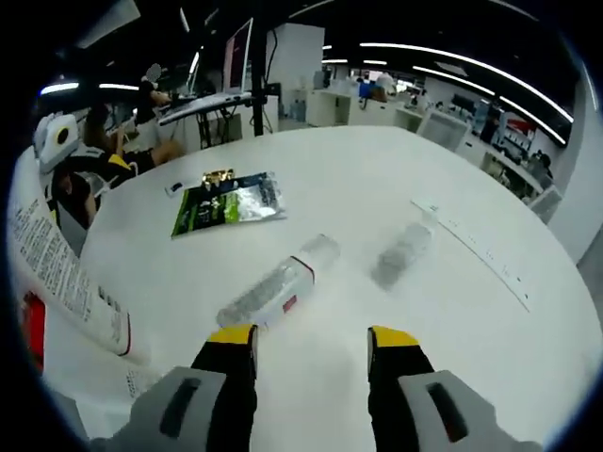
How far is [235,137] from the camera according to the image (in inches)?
63.81

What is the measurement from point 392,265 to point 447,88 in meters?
5.688

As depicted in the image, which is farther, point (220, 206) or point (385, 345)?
point (220, 206)

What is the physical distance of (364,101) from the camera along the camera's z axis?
86.54 inches

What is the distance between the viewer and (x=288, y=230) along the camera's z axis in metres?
0.233

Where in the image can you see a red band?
(306, 266)

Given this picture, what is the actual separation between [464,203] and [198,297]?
1.555ft

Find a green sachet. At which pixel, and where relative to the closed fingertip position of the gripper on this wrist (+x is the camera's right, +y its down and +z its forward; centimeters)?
[226,205], offset (-13.3, -9.7, 13.0)

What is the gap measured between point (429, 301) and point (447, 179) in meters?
0.380

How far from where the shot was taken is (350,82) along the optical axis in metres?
2.356

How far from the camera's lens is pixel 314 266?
0.551ft

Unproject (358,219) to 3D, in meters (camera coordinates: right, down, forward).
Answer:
(0.058, -0.021, 0.256)

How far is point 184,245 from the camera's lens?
203 mm

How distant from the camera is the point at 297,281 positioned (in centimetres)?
15.3

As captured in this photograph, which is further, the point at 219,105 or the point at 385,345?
the point at 219,105

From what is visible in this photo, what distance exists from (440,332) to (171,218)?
1.179 feet

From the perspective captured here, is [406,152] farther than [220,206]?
Yes

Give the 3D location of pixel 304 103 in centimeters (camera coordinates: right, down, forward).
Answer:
(-17.8, -260.0, 327.2)

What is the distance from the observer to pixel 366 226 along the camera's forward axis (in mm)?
248

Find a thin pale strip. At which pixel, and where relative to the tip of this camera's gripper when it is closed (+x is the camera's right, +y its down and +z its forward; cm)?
(480, 250), offset (24.7, -3.3, 10.3)
